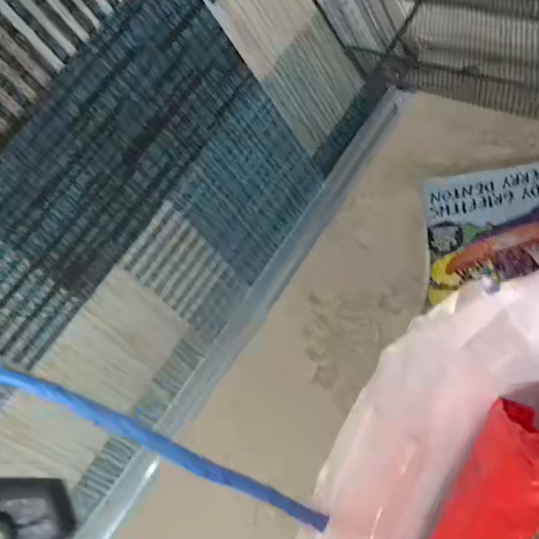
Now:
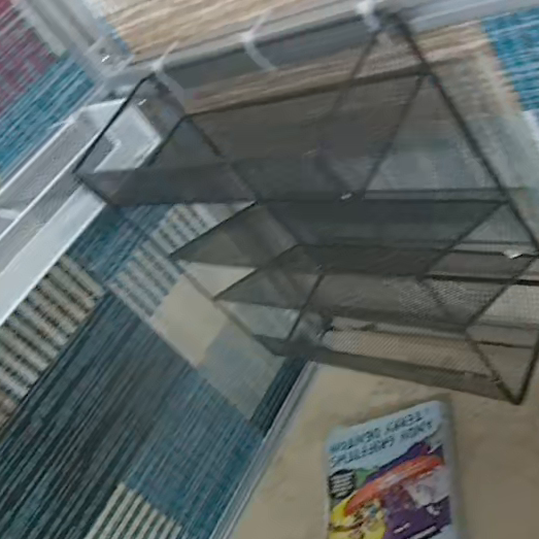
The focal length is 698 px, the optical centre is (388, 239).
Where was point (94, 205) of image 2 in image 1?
out of view
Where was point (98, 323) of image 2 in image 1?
out of view
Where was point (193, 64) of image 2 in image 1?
out of view
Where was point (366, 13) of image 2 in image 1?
out of view
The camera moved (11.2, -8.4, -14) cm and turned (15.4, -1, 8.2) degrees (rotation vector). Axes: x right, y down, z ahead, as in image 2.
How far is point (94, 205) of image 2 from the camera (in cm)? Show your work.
Match in image 1: out of view, so can't triangulate
Estimated depth ≈ 63.7 cm
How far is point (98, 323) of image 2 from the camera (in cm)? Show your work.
Match in image 1: out of view, so can't triangulate
Estimated depth ≈ 75.0 cm
